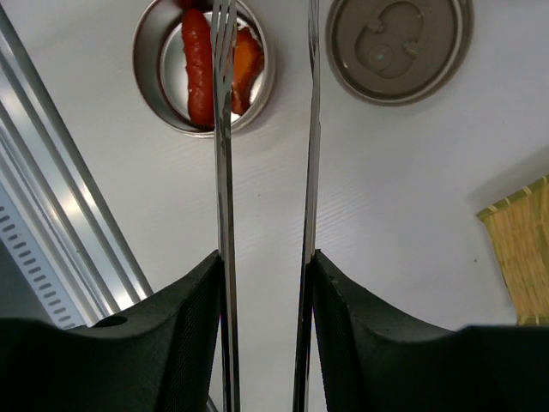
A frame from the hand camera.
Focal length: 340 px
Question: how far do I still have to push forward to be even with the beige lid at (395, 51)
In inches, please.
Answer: 8.0 in.

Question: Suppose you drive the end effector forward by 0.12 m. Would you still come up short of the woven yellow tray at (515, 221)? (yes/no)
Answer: No.

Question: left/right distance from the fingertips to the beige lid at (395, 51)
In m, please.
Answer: Right 0.108 m.

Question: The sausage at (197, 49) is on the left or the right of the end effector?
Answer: Left.

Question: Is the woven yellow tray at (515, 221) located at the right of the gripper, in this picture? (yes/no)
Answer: Yes.

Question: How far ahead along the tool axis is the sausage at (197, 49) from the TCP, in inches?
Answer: 7.6 in.

